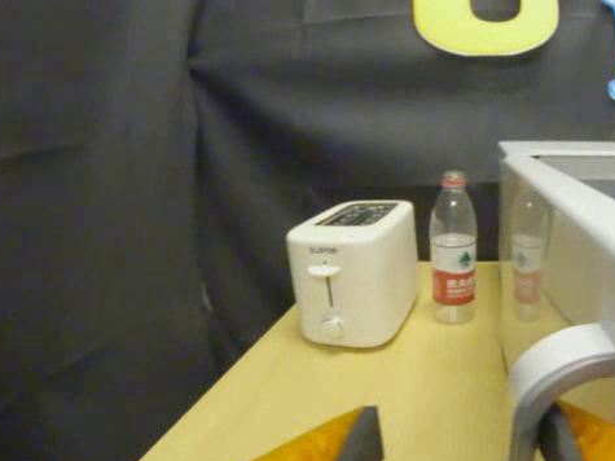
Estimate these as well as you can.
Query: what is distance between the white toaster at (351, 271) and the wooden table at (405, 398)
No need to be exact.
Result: 19 centimeters.
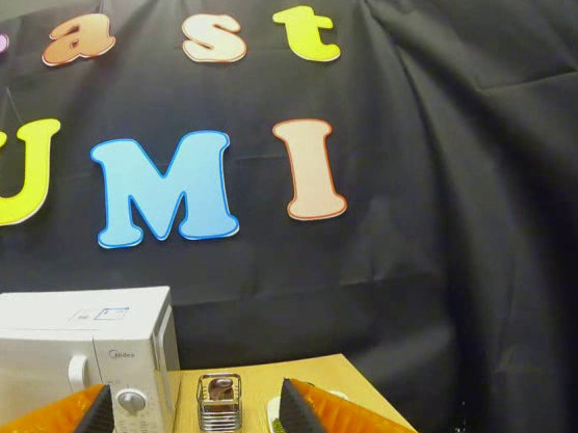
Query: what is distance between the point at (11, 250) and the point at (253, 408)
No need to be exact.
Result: 74 centimeters.
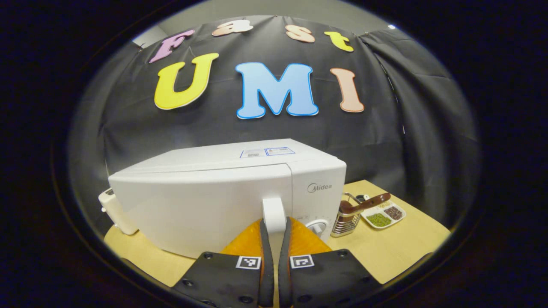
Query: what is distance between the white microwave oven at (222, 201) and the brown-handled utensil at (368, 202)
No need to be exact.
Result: 26 centimeters.
